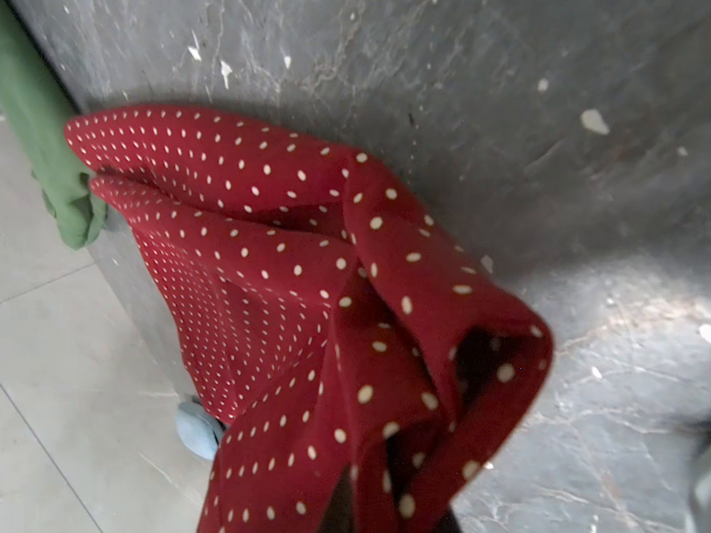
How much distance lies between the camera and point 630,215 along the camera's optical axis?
0.087m

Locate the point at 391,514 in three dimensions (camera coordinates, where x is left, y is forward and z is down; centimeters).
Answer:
(-0.7, 6.7, 4.0)

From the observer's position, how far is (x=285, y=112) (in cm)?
16.1

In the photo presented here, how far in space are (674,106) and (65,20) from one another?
0.357 m

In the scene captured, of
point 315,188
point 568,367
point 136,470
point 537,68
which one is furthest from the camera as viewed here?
point 136,470

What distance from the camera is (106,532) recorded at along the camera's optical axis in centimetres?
66.0

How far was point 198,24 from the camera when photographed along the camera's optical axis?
17.6cm

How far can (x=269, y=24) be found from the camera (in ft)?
0.475

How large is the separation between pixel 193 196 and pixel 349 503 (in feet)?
0.570

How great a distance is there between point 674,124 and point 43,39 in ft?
1.415

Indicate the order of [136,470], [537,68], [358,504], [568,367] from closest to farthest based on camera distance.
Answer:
1. [358,504]
2. [537,68]
3. [568,367]
4. [136,470]

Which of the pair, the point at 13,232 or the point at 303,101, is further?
the point at 13,232

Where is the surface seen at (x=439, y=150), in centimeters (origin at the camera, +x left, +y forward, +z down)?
(-2.7, 11.7, -3.4)

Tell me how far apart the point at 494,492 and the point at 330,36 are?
192mm

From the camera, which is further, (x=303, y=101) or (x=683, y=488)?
(x=303, y=101)

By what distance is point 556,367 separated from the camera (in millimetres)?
121

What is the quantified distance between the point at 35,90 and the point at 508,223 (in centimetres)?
39.3

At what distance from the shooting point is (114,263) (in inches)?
21.39

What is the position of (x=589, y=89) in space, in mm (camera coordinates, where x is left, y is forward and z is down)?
(-54, 82, -38)

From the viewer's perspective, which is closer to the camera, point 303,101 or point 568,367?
point 568,367

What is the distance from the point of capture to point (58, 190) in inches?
14.69

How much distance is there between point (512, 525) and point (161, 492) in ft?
2.320

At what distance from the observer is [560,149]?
0.302ft
